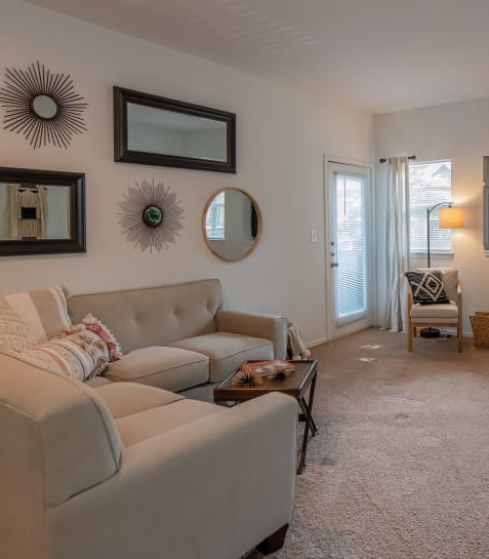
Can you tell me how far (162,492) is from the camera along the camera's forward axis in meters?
1.56

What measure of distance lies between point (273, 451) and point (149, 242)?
7.34ft

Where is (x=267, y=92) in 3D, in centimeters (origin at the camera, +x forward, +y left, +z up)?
(481, -21, 172)

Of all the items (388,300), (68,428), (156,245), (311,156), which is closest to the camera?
(68,428)

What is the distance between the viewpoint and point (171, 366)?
3056mm

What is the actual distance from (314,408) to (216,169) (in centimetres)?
200

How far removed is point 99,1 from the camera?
3057 millimetres

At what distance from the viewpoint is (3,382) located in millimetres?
1456

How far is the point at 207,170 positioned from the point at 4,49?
175 centimetres

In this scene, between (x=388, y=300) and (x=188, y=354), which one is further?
(x=388, y=300)

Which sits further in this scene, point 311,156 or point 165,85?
point 311,156

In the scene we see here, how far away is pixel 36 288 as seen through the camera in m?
3.20

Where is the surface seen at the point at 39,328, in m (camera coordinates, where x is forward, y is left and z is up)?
(2.77, 1.07, -0.26)

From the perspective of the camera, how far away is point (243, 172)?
15.1 ft

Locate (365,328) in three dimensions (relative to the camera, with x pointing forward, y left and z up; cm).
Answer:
(640, -143, -57)

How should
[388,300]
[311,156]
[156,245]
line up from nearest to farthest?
[156,245] → [311,156] → [388,300]

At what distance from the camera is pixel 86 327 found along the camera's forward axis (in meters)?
2.93

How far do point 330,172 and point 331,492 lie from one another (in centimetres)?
379

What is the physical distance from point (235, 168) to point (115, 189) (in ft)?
4.03

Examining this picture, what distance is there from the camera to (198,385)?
129 inches

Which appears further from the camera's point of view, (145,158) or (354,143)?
(354,143)

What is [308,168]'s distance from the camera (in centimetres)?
533

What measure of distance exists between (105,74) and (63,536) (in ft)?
9.90
